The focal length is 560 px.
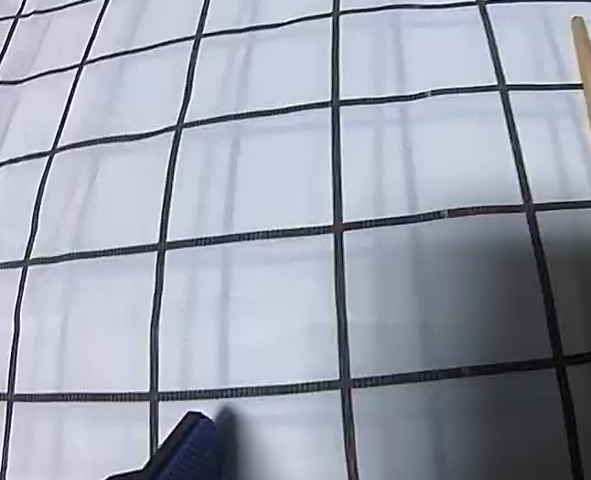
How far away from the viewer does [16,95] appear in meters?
0.192

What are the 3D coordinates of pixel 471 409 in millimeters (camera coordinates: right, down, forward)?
(36, 36, 110)

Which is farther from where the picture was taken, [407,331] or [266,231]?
[266,231]

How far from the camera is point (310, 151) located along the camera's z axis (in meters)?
0.150

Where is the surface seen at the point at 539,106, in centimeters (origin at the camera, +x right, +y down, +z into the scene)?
(6.5, -3.8, 14.0)

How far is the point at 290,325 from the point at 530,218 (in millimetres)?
63

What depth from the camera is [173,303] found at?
138mm

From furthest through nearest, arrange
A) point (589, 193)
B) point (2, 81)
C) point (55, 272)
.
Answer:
point (2, 81), point (55, 272), point (589, 193)

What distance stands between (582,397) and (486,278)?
0.035 metres

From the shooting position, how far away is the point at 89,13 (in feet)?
0.672

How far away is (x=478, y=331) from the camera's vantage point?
0.117 m

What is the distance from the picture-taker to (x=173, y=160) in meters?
0.159

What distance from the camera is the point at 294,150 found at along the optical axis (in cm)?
15.1

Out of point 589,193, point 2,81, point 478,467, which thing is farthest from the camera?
point 2,81

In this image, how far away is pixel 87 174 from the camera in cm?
16.5

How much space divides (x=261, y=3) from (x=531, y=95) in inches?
3.84

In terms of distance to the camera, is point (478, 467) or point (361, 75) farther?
point (361, 75)

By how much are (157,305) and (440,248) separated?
0.071 metres

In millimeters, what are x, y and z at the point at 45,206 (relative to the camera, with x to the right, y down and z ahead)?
(-80, -11, 164)

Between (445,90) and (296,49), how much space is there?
0.161 feet

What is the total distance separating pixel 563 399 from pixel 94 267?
0.123 m

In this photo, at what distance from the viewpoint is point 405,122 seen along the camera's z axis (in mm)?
147

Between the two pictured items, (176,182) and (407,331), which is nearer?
(407,331)
